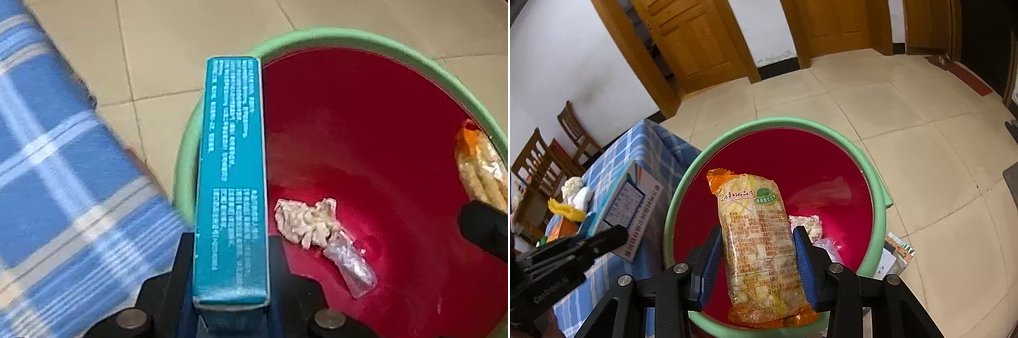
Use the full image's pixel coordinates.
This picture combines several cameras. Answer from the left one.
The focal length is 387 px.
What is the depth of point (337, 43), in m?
0.268
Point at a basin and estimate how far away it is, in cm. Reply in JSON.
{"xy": [373, 40], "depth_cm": 26.6}
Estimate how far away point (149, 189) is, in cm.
15.8
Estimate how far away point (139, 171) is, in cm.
16.3
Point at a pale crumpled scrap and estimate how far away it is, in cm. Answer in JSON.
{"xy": [307, 222], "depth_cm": 42.1}
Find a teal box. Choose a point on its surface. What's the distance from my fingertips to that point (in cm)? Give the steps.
Where the fingertips would meet: pixel (236, 248), depth ≈ 13.1 cm
Teal box: pixel (230, 184), depth ≈ 10.9 cm
Ahead = object depth − fingertip depth = 10.9 − 13.1 = -2.2 cm
Right of the fingertips ≈ -0.2 cm
Down from the fingertips ≈ -2.4 cm
Straight-line distance = √(ahead² + right² + down²) = √((-2.2)² + (-0.2)² + (-2.4)²) = 3.3 cm
